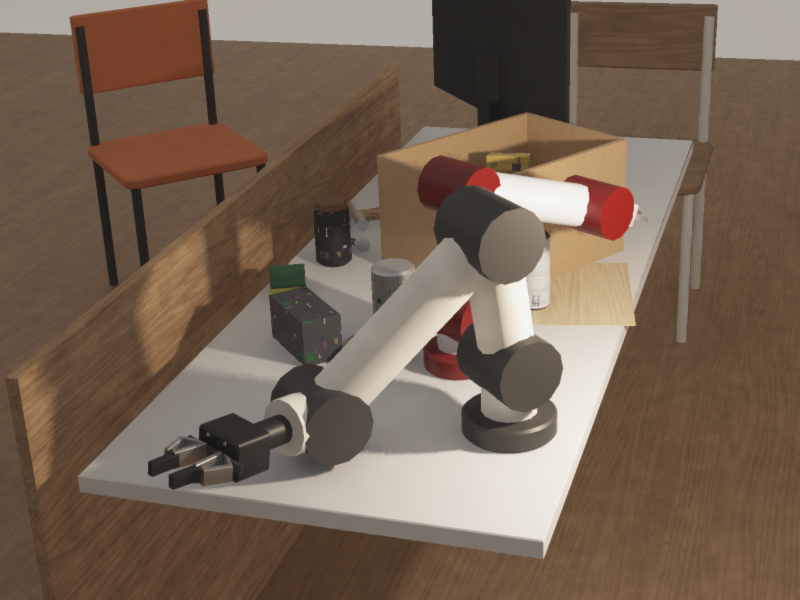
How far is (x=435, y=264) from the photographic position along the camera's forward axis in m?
1.810

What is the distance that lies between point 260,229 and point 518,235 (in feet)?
3.056

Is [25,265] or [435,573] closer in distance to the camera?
[435,573]

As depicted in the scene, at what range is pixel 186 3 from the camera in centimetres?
409.0

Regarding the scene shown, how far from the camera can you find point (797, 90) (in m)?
6.029

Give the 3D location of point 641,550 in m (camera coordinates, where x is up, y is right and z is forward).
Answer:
(-0.527, 0.508, 2.854)

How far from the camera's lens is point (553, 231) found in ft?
7.970

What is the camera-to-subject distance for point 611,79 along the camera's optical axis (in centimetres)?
632.1

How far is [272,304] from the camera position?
7.378 feet

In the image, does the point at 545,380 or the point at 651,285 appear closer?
the point at 545,380

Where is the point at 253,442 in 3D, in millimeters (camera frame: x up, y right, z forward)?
(-184, -189, 1748)

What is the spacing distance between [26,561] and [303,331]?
3.665 feet

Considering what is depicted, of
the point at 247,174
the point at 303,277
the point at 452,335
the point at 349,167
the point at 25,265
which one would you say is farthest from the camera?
the point at 247,174

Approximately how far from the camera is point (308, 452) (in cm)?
183.4

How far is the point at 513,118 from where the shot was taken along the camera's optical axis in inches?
103.90

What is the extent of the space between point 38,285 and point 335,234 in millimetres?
2058

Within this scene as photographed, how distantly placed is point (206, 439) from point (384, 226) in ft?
2.709
